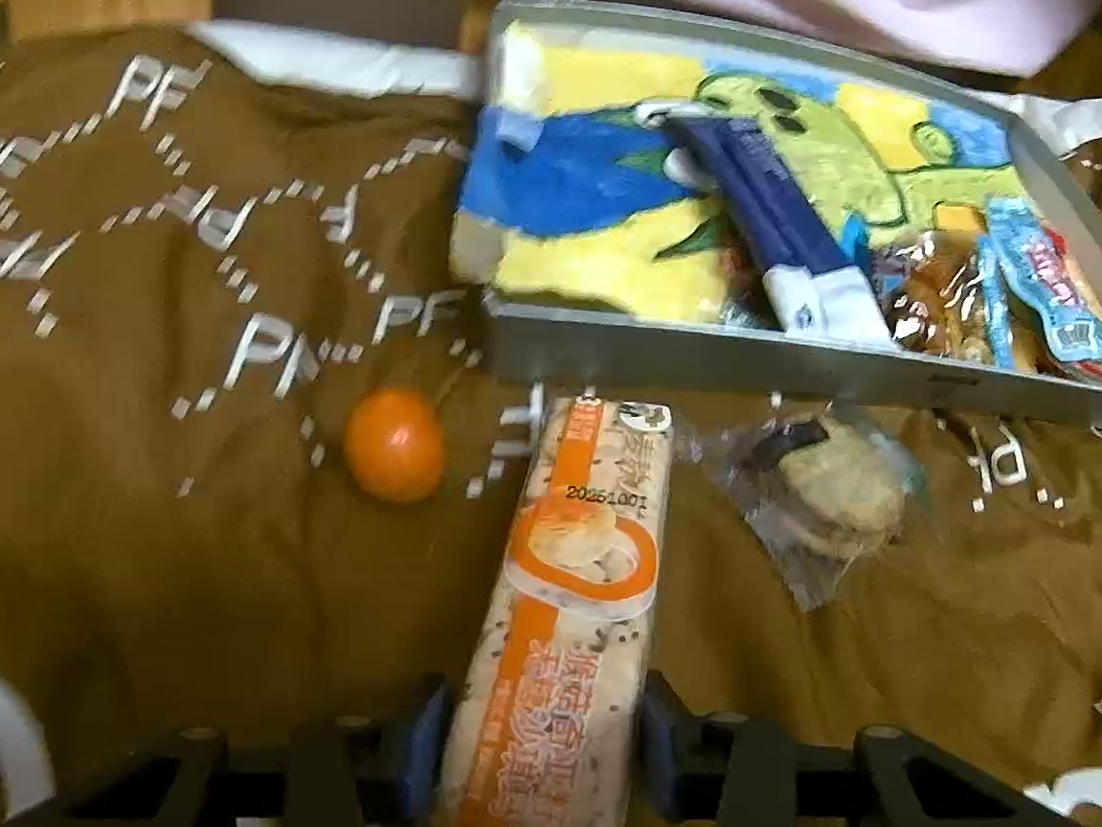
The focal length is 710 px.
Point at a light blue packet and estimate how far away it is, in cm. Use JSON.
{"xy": [1051, 288], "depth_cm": 24.7}
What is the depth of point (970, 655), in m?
0.201
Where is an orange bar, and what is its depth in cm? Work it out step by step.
Pixel: (568, 649)
Endpoints: (480, 632), (649, 650)
Apparent size = sqrt((649 - 480)^2 + (650 - 632)^2) = 170 px
Real size ≈ 3.3 cm
Depth = focal length * real size / apparent size = 710 * 3.3 / 170 = 13.8 cm
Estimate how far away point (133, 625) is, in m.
0.148
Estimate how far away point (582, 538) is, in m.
0.157
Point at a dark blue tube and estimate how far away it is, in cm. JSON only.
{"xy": [764, 221], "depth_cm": 25.4}
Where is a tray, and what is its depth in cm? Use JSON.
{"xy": [820, 374], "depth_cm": 22.9}
